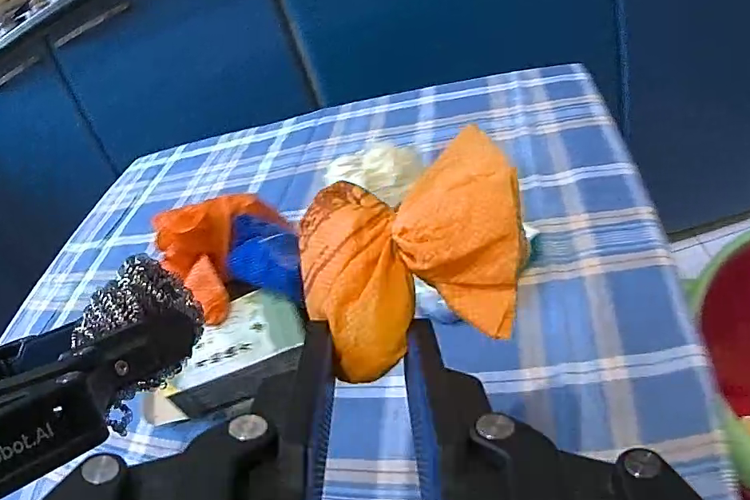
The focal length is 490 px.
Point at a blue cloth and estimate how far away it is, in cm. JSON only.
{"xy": [264, 248], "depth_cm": 26.9}
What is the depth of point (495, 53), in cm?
64.9
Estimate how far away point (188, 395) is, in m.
0.237
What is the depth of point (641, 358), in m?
0.198
